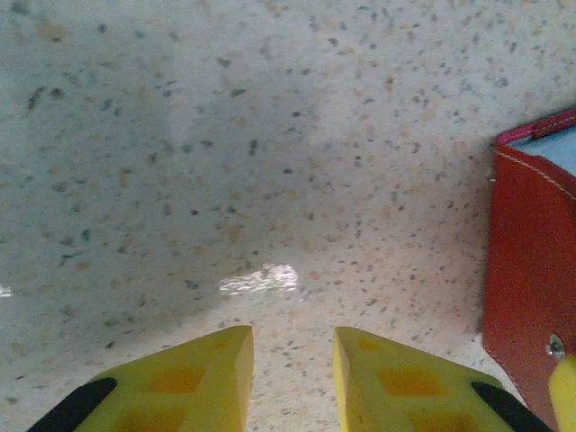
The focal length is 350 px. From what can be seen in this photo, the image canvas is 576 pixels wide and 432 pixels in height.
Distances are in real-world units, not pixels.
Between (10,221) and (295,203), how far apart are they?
6.9 centimetres

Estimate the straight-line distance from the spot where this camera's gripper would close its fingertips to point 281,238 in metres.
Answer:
0.03

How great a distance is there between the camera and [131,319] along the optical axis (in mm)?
93

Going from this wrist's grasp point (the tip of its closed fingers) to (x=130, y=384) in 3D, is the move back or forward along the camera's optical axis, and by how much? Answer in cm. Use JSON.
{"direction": "back", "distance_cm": 3.2}

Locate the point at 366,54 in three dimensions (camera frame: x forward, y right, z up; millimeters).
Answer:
(100, 23, 46)

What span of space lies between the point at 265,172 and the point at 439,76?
0.221 feet

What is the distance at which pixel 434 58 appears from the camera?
11.0cm

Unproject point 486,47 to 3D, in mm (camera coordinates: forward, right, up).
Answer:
(119, 68, 58)

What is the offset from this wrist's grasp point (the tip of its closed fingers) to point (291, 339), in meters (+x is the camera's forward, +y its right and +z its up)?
(0.028, 0.000, -0.009)

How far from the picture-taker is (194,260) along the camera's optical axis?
96 mm

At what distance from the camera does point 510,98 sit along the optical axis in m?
0.13

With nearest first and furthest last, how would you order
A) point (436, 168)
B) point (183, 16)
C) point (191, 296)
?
point (183, 16) < point (191, 296) < point (436, 168)

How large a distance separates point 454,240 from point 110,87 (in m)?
0.13

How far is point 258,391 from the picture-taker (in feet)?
0.40

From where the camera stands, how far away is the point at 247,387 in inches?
3.35

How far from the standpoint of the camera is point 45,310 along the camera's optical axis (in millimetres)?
83

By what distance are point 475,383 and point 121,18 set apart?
0.322ft

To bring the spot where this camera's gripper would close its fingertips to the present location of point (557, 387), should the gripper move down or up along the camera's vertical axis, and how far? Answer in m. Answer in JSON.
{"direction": "down", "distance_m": 0.018}

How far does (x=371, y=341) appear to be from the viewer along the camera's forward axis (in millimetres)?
79

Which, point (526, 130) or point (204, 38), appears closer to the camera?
point (204, 38)

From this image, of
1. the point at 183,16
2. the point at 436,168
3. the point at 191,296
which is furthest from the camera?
the point at 436,168

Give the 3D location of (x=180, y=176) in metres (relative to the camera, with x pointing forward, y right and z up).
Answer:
(0.087, -0.027, 0.010)

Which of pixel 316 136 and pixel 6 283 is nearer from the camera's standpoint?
pixel 6 283

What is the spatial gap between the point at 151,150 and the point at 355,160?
0.197 feet

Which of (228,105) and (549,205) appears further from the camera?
(549,205)

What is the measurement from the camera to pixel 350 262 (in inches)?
4.81
